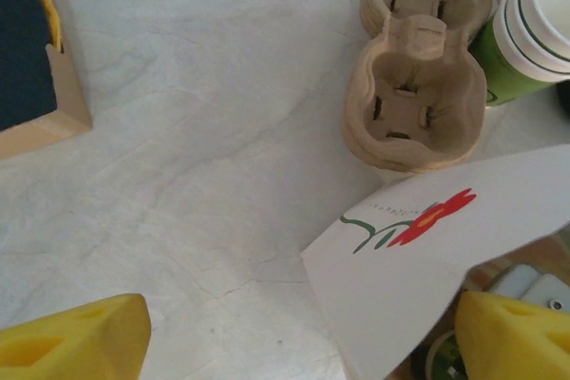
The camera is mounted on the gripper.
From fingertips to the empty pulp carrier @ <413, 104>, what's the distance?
278 mm
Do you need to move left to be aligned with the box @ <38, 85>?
yes
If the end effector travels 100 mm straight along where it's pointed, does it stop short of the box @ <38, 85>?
yes
